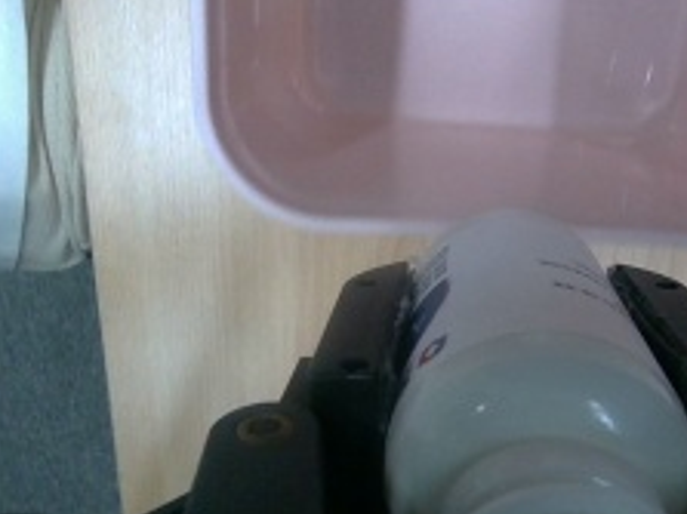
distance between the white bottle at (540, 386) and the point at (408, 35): 0.204 meters.
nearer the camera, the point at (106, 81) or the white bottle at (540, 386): The white bottle at (540, 386).
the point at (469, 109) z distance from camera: 0.253 meters.
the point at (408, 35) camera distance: 0.245 meters.
